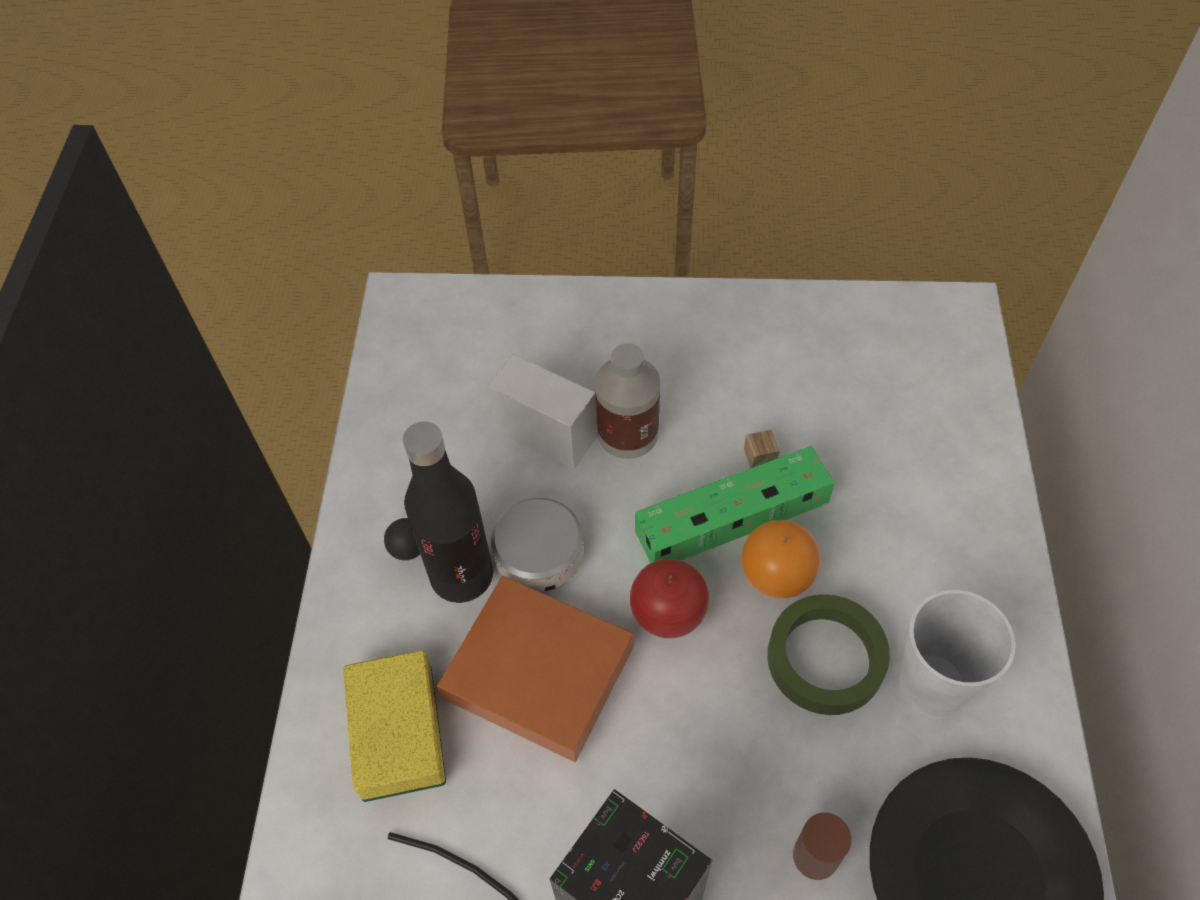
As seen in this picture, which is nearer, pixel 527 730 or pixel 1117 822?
pixel 527 730

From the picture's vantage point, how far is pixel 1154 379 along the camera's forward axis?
1.027 metres

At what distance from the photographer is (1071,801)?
918 mm

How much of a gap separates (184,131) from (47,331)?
1686mm

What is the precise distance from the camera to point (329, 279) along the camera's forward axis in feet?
7.496

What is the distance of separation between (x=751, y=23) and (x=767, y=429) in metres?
1.880

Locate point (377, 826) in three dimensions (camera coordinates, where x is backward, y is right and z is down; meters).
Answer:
(-0.921, -0.184, 0.311)

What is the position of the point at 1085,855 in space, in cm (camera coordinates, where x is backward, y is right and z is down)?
(-87.8, 38.2, 31.9)

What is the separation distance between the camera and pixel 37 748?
3.377 feet

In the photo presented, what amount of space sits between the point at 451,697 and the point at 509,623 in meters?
0.080

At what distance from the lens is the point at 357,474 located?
3.634ft

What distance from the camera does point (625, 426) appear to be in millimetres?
1061

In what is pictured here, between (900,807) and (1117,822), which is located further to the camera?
(1117,822)

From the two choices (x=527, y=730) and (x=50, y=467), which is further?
(x=50, y=467)

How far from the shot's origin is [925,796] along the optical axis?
911 millimetres

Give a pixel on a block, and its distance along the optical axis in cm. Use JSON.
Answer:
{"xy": [760, 448], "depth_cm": 108.1}

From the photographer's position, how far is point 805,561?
0.978m

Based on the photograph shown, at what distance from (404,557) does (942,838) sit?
1.712 ft

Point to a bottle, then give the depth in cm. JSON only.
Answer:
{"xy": [445, 518], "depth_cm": 90.6}
